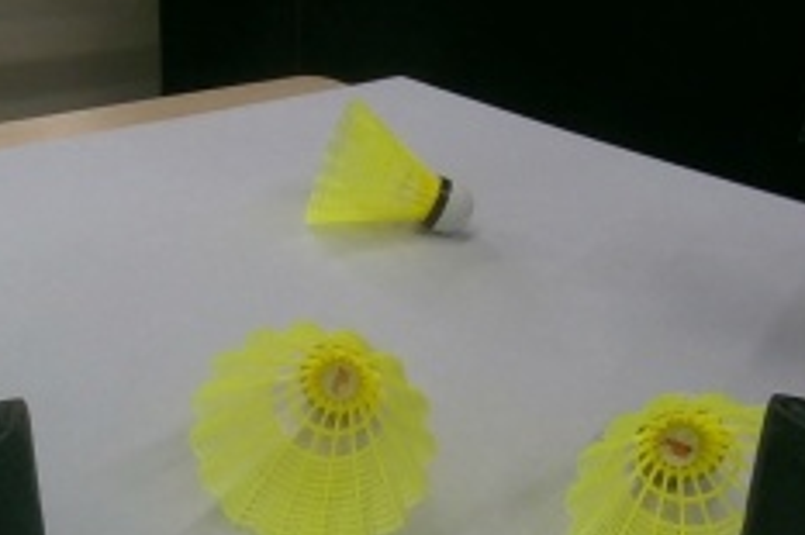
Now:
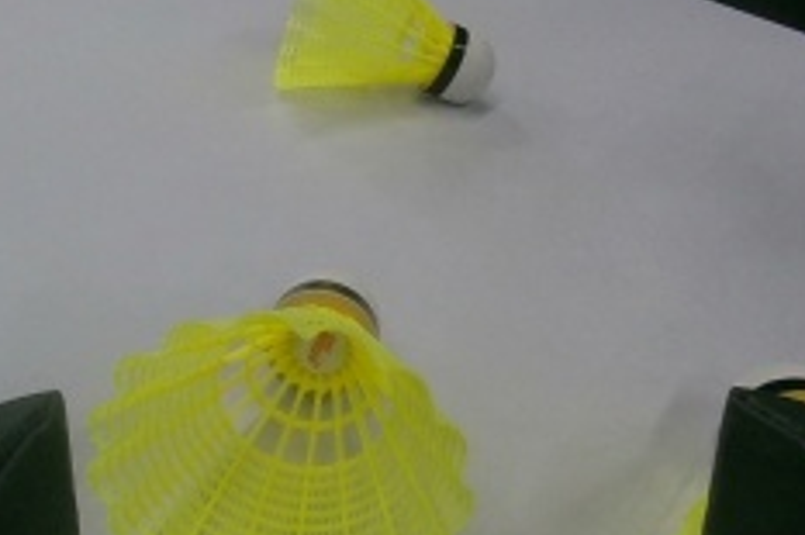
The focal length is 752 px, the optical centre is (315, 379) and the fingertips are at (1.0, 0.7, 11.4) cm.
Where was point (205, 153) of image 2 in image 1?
[254, 267]
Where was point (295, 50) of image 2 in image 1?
[321, 196]
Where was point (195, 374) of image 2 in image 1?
[255, 384]
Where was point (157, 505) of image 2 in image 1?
[232, 470]
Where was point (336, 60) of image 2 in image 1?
[352, 202]
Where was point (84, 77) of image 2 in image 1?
[162, 219]
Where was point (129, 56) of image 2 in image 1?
[195, 204]
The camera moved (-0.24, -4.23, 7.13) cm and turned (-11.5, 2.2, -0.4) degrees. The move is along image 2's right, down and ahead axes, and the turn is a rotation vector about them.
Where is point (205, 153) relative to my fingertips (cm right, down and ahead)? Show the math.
In image 1: (254, 267)
Lens distortion: small
Corrected for the turn = (254, 267) rotated by (11.5, -2.2, 0.4) degrees = (222, 104)
Disparity in y = 104 − 153 = -49 px
Pixels from centre = 104 − 379 = -275 px
Depth = (focal length × move down − pixels from centre × move ahead) ÷ disparity = (752 × (-4.23) − (-275) × 7.13) ÷ (-49) = (-3180.96 − (-1960.75)) ÷ (-49) = -1220.21 ÷ (-49) = 24.9 cm
Right of the camera = (x − centre x) × depth ÷ focal length = (205 − 315) × 24.9 ÷ 752 = -3.6 cm
Down from the camera = (y − centre y) × depth ÷ focal length = (153 − 379) × 24.9 ÷ 752 = -7.5 cm
From the fingertips = (right, down, depth) − fingertips = (-3.6, -7.5, 24.9) − (1.0, 0.7, 11.4) = (-4.6, -8.2, 13.5) cm
Would the fingertips close on that exact spot? no
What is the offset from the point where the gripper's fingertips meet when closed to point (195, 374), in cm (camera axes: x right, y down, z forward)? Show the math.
In image 1: (255, 384)
Lens distortion: small
Corrected for the turn = (255, 384) rotated by (11.5, -2.2, 0.4) degrees = (225, 230)
Disparity in y = 230 − 374 = -144 px
Pixels from centre = 230 − 379 = -149 px
Depth = (focal length × move down − pixels from centre × move ahead) ÷ disparity = (752 × (-4.23) − (-149) × 7.13) ÷ (-144) = (-3180.96 − (-1062.37)) ÷ (-144) = -2118.59 ÷ (-144) = 14.7 cm
Right of the camera = (x − centre x) × depth ÷ focal length = (195 − 315) × 14.7 ÷ 752 = -2.3 cm
Down from the camera = (y − centre y) × depth ÷ focal length = (374 − 379) × 14.7 ÷ 752 = -0.1 cm
From the fingertips = (right, down, depth) − fingertips = (-2.3, -0.1, 14.7) − (1.0, 0.7, 11.4) = (-3.3, -0.8, 3.3) cm
Would the fingertips close on that exact spot? no
